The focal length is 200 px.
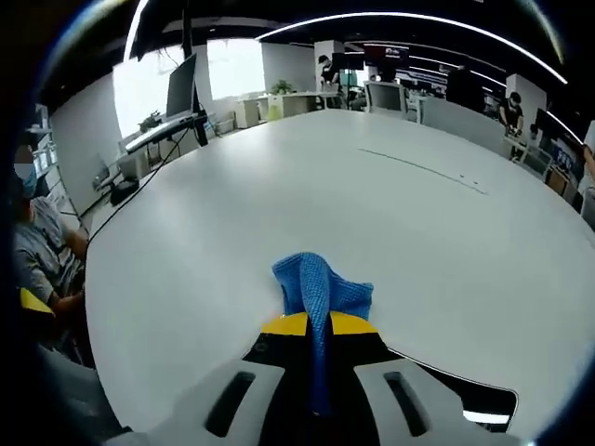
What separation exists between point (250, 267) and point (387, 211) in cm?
16.8

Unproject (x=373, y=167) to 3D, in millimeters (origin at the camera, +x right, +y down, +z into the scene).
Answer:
(115, -103, 327)

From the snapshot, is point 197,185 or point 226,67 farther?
point 226,67

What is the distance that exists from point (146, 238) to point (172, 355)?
0.606 feet

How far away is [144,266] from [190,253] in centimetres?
7.1

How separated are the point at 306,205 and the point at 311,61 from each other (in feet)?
22.609

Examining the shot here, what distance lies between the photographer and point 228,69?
3.238 meters

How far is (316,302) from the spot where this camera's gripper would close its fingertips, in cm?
2.9

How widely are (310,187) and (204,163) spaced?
297mm

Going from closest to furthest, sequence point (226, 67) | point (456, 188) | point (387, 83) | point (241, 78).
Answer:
point (456, 188)
point (387, 83)
point (226, 67)
point (241, 78)

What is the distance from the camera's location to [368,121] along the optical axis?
0.694 metres

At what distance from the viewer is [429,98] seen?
0.695 metres

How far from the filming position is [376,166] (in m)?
0.328

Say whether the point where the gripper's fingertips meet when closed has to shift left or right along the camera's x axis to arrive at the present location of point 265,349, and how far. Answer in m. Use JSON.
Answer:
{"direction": "left", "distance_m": 0.029}

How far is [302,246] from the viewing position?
0.189m

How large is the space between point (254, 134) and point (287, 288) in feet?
1.940

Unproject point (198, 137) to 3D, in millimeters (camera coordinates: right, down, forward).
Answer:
(-471, -373, 679)

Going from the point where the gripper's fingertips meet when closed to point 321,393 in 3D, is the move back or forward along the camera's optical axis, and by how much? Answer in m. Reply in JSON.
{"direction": "back", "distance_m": 0.059}

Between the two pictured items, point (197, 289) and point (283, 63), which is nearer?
point (197, 289)

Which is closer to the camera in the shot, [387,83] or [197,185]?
[197,185]

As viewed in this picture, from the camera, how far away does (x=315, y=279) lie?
0.380 ft

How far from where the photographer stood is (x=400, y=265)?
0.164 meters

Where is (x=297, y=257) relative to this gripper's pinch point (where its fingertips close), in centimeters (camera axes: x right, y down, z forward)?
(-1.9, -3.3, 0.7)

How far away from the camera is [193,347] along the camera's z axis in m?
0.110

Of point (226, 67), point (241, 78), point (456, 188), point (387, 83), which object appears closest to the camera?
point (456, 188)

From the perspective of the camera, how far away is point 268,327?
0.277 ft

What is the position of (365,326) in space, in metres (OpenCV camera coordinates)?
(0.028, 0.049, 0.084)
